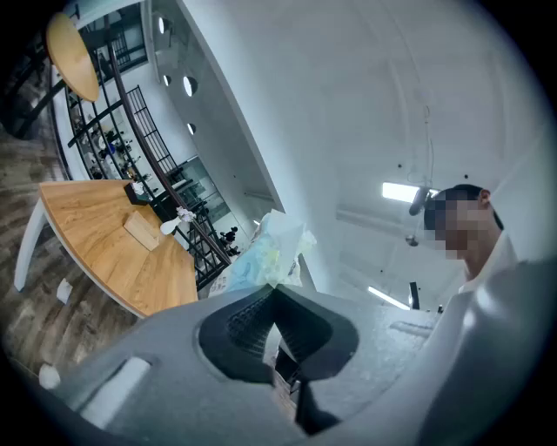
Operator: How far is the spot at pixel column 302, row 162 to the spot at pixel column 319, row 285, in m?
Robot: ~3.460 m.
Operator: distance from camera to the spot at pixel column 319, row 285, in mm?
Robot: ~3690 mm.
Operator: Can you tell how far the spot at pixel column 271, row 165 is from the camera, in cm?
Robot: ~183.6 cm.
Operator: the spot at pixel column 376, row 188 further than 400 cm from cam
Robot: No.
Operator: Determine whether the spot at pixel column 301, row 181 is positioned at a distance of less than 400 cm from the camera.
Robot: Yes.
